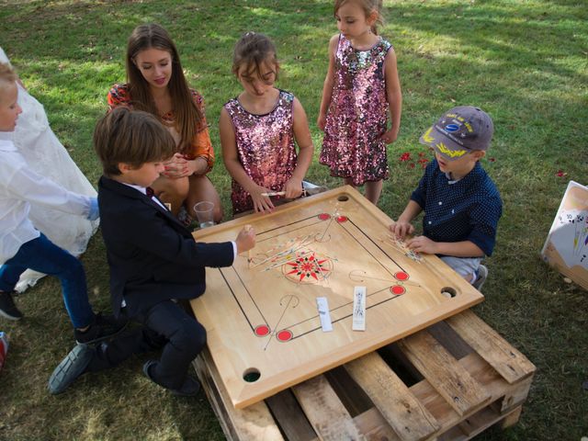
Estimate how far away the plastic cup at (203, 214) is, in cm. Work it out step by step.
Edge pixels: (203, 200), (203, 228)
Actual size ~ 16.2 cm
Size in the image = 228 - 200 = 28 px
Focal length ~ 450 px
Depth = focal length * actual size / size in the image = 450 * 16.2 / 28 = 260.4 cm
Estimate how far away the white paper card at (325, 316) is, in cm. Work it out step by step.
Edge pixels: (321, 296), (327, 331)
Actual size ~ 15.1 cm
Size in the image = sqrt((327 - 321)**2 + (331 - 296)**2) = 36 px
Depth = focal length * actual size / size in the image = 450 * 15.1 / 36 = 188.8 cm
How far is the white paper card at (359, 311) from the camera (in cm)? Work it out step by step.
Edge pixels: (359, 286), (358, 331)
Actual size ~ 19.3 cm
Size in the image = sqrt((359 - 358)**2 + (331 - 286)**2) = 45 px
Depth = focal length * actual size / size in the image = 450 * 19.3 / 45 = 193.0 cm
